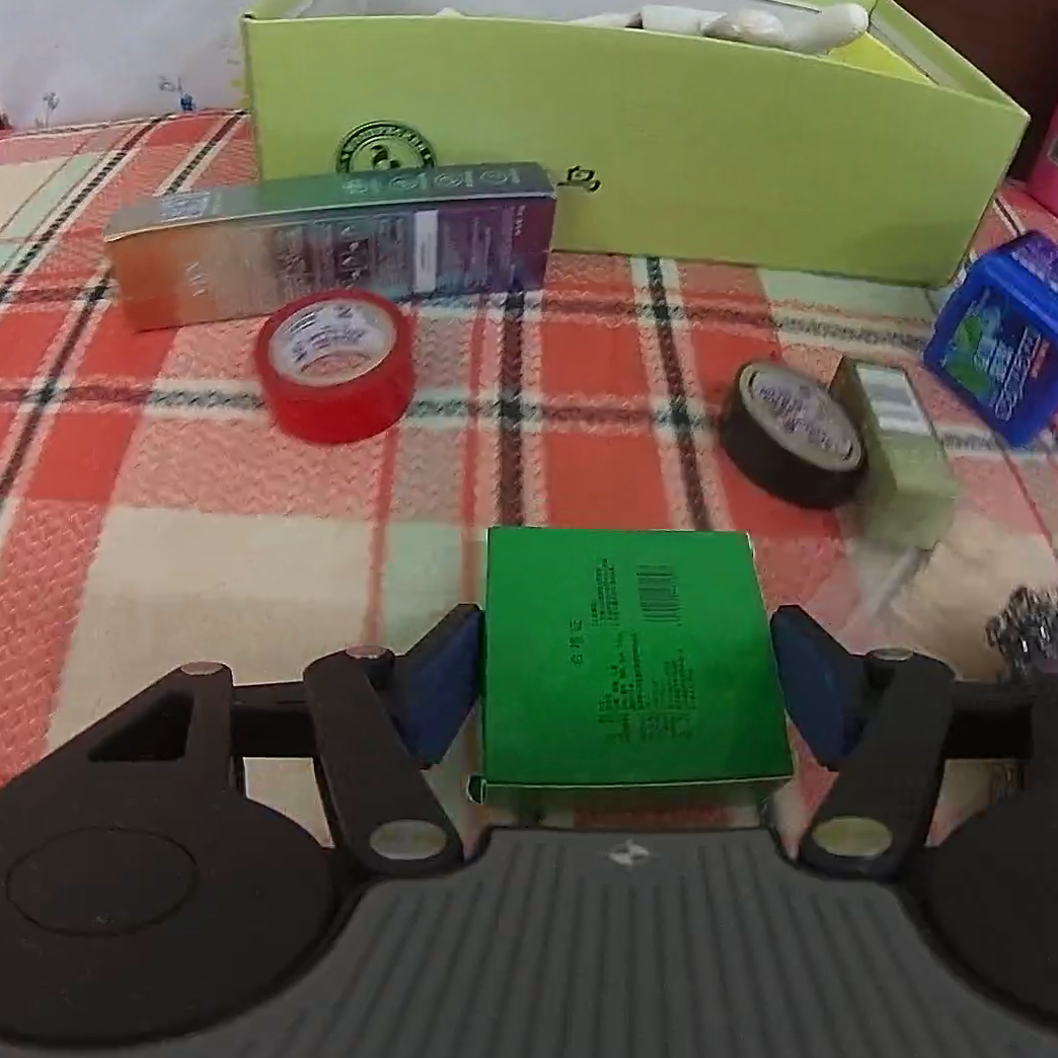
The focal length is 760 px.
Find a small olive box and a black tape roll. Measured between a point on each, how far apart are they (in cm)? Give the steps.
Small olive box: at (905, 451), depth ≈ 19.6 cm
Black tape roll: at (797, 436), depth ≈ 20.5 cm
Gap across the image ≈ 2.9 cm
Depth gap = 20.5 - 19.6 = 0.9 cm
Total distance = sqrt(gap across the image^2 + depth gap^2) = sqrt(2.9^2 + 0.9^2) = 3.0 cm
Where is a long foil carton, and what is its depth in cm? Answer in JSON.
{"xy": [335, 243], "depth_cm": 21.7}
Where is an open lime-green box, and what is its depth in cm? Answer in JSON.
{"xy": [639, 157], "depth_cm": 24.5}
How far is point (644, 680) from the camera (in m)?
0.131
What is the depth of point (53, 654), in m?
0.138
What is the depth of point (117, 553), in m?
0.161
